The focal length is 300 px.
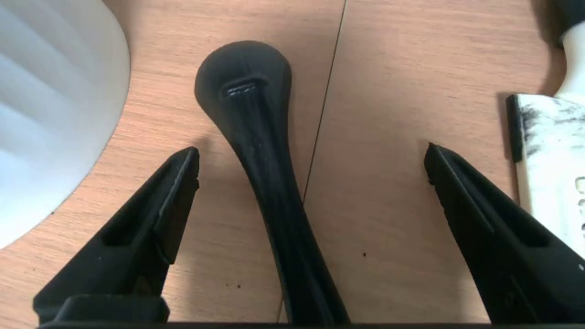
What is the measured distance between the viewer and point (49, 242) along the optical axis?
0.135 metres

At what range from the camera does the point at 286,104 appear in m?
0.139

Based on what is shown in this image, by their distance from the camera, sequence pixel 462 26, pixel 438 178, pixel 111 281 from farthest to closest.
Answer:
pixel 462 26
pixel 438 178
pixel 111 281

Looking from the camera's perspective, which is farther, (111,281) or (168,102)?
(168,102)

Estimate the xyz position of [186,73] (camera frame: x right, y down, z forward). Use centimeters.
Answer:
(-5.6, -4.9, 15.9)

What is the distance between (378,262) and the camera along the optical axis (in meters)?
0.124

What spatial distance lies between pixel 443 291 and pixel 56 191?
16.9 centimetres

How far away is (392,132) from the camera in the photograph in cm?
14.6

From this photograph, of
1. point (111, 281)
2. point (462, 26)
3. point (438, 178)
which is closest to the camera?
point (111, 281)

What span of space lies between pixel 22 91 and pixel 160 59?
7.0 cm

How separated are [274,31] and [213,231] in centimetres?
11.1

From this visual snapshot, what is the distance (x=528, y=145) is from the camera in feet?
0.415

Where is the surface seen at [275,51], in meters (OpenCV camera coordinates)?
(-0.007, -0.055, 0.145)

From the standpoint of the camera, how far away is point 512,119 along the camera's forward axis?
0.439 ft

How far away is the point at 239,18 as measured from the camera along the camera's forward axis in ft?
0.557

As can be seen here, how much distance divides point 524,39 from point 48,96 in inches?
8.94

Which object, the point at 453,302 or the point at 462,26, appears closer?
the point at 453,302

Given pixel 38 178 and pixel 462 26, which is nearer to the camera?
pixel 38 178

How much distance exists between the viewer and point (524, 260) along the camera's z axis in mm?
71

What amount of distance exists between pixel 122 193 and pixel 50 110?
0.045m

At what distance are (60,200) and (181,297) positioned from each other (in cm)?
7.3

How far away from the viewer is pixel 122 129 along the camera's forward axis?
0.150 meters

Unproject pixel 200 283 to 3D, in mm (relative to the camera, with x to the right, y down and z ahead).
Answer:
(-38, 50, 124)
